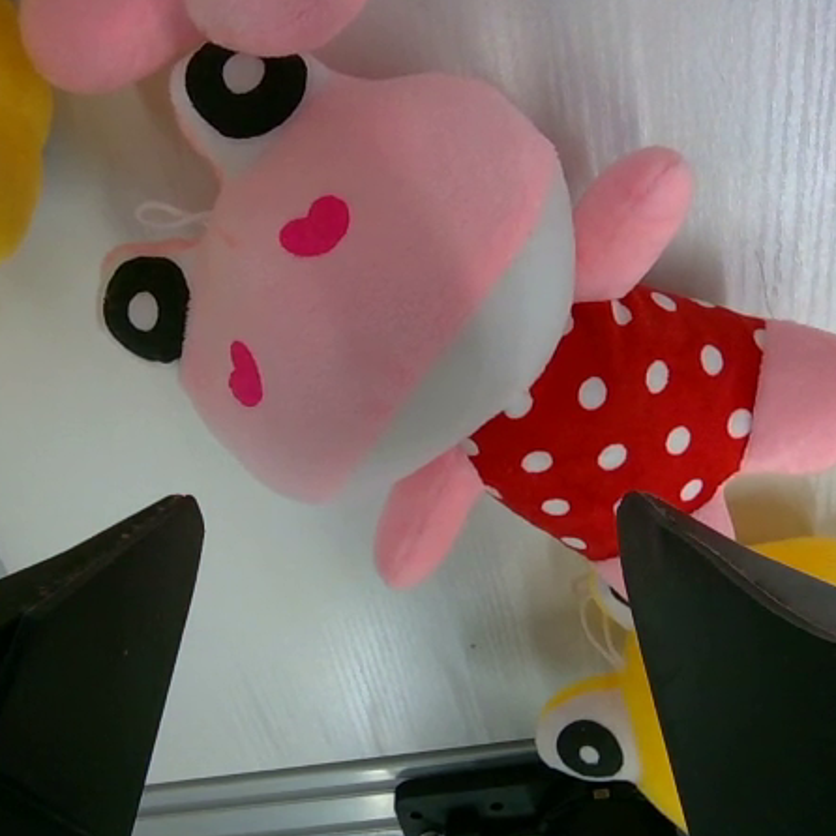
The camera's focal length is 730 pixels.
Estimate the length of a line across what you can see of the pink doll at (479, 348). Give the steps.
Physical size: about 18.5 cm
Edge pixels: (182, 240), (814, 471)
Apparent size = sqrt((814 - 182)^2 + (471 - 240)^2) = 673 px
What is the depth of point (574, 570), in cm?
29.4
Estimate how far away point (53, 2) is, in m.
0.160
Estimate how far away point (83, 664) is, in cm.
9.8
